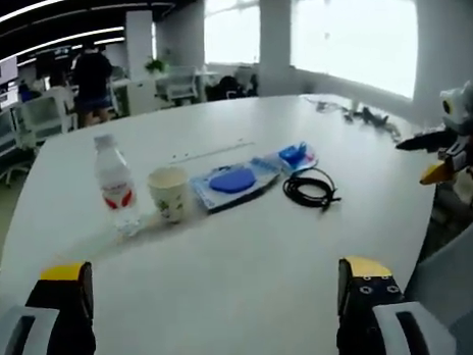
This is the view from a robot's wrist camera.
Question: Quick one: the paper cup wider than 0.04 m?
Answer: Yes.

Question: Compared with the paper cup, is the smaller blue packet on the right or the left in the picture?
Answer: Right.

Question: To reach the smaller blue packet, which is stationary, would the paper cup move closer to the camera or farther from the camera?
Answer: Farther.

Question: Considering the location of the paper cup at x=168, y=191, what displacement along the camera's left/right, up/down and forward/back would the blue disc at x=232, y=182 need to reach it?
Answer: Left by 0.113 m, down by 0.008 m, back by 0.131 m.

